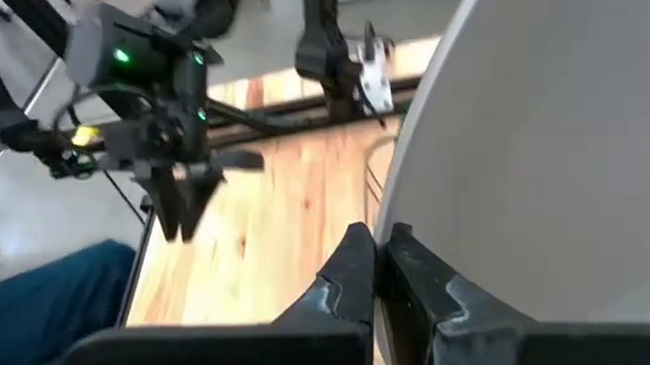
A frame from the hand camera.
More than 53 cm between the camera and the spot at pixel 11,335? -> yes
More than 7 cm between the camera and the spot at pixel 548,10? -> yes
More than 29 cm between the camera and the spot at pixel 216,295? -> yes
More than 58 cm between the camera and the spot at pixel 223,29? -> no
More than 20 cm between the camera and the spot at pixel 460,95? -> no
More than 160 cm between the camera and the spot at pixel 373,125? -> no
